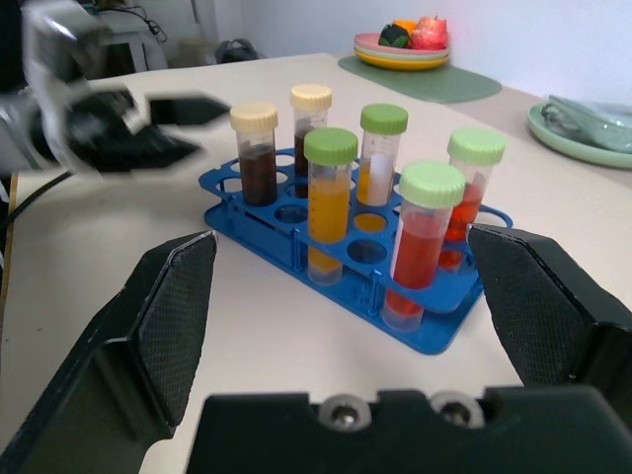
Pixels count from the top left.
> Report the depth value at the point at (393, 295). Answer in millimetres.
259 mm
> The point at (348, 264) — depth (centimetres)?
26.1 cm
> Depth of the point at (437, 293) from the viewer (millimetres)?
247 mm
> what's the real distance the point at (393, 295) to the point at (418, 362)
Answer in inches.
1.8 in
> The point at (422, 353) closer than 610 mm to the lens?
yes
